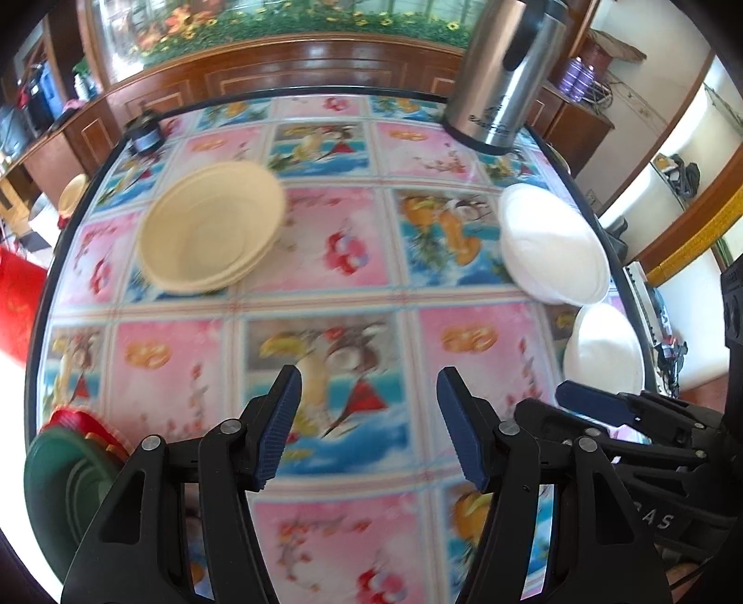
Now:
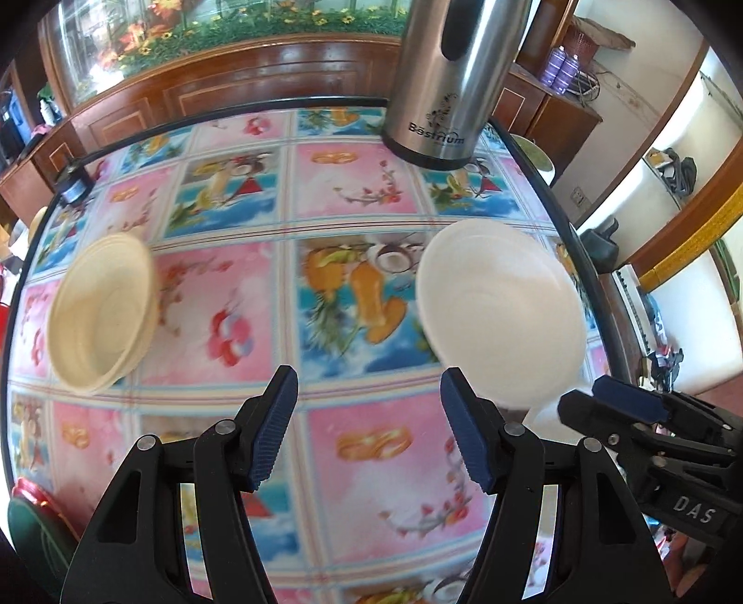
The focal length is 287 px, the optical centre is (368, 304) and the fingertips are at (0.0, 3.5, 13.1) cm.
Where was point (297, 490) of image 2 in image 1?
[410, 379]
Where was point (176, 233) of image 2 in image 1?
[278, 175]
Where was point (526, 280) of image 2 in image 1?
[564, 238]
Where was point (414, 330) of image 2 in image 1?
[488, 259]
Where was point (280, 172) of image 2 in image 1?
[366, 140]
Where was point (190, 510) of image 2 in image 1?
[299, 415]
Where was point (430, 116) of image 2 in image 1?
[487, 111]
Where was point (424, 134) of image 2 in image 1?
[480, 125]
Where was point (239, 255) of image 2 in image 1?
[345, 195]
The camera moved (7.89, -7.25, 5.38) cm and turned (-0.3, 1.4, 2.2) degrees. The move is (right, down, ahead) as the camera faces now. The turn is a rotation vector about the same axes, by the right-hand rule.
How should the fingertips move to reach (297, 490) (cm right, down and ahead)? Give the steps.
Same point in image 1: (410, 379)
Lens distortion: too large to triangulate
Depth by eye ≈ 16.4 cm
Right of the camera ≈ -4.9 cm
Down from the camera ≈ 12.9 cm
Offset = (right, down, depth) - fingertips = (-4.9, 12.9, 16.4) - (0.0, 3.5, 13.1) = (-4.9, 9.4, 3.3) cm
Between the fingers? no
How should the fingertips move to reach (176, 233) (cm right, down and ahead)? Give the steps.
Same point in image 1: (278, 175)
Lens distortion: too large to triangulate
Depth by eye ≈ 23.6 cm
Right of the camera ≈ -19.4 cm
Down from the camera ≈ -7.1 cm
Offset = (right, down, depth) - fingertips = (-19.4, -7.1, 23.6) - (0.0, 3.5, 13.1) = (-19.4, -10.6, 10.5) cm
Between the fingers? no
